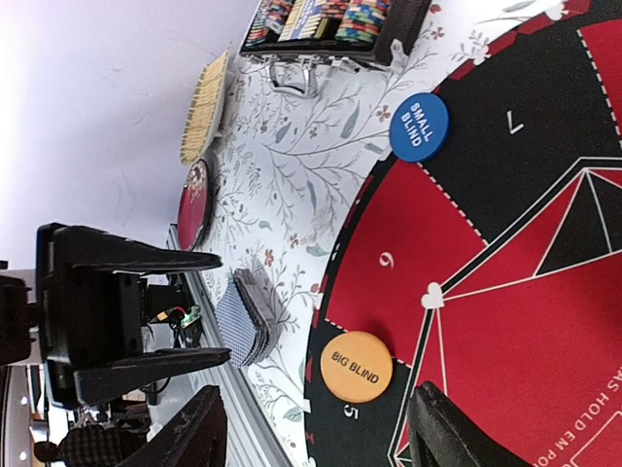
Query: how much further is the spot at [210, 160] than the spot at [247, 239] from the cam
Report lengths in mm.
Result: 154
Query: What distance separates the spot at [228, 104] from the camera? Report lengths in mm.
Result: 510
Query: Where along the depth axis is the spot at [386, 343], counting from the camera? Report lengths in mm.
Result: 207
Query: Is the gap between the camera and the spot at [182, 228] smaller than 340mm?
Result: Nope.
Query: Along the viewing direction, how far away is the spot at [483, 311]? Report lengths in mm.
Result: 158
